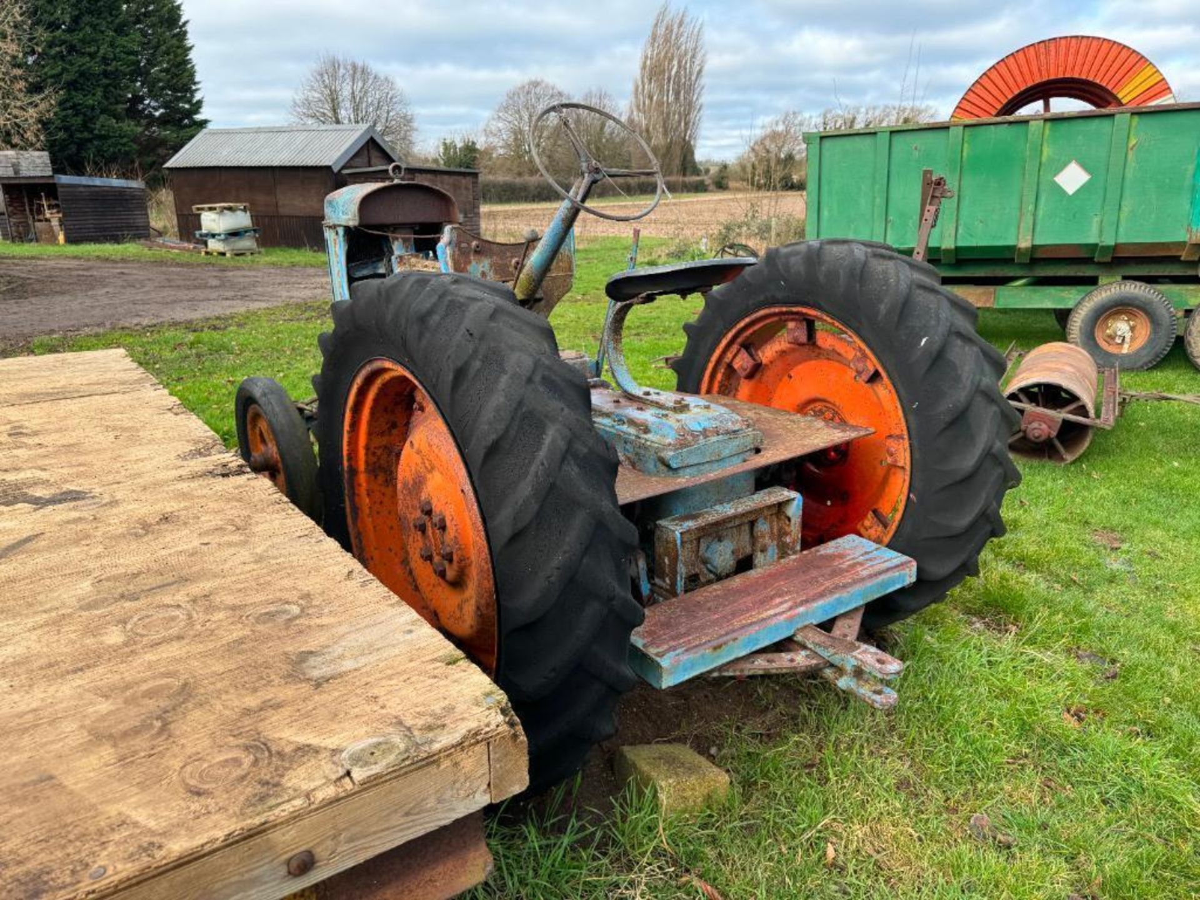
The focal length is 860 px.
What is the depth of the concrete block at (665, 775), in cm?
210.7
